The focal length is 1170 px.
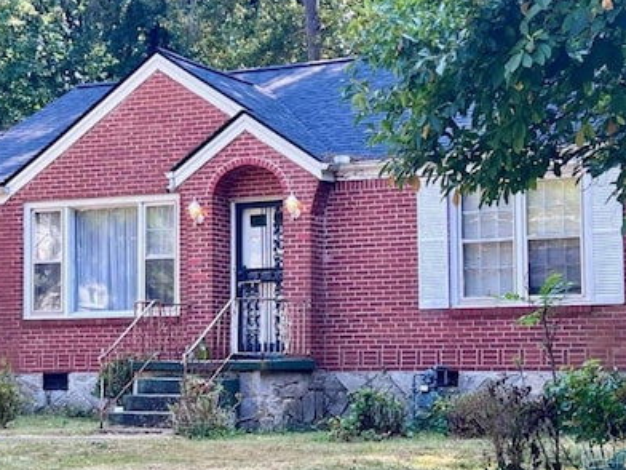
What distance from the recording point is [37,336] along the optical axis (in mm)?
17211

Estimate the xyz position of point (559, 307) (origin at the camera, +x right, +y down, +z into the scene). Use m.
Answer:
(2.96, 0.87, 14.02)

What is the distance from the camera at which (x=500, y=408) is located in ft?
28.6

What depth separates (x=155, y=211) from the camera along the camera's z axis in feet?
54.9

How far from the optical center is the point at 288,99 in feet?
59.3

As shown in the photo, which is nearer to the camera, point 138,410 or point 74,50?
point 138,410

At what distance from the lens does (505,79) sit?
255 inches

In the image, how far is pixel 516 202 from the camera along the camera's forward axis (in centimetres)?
1442

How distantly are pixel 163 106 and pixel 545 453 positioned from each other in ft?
30.8

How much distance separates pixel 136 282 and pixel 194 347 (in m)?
1.97

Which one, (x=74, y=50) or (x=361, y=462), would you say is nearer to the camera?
(x=361, y=462)

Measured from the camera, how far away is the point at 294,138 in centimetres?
1567

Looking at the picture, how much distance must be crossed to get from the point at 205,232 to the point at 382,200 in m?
2.46

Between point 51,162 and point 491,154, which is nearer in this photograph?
point 491,154

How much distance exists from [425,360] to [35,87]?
20.5 metres

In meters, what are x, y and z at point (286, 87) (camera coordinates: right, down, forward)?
(-0.42, -2.34, 18.68)

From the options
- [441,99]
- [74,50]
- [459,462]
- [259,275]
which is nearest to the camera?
[441,99]

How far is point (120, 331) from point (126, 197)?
1.90 metres

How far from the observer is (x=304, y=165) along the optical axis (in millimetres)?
15360

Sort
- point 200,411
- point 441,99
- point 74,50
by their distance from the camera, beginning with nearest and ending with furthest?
point 441,99, point 200,411, point 74,50

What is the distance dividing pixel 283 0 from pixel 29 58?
23.0 feet

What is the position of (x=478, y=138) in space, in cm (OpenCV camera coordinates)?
(111, -65, 784)

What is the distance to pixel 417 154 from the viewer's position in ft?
26.1
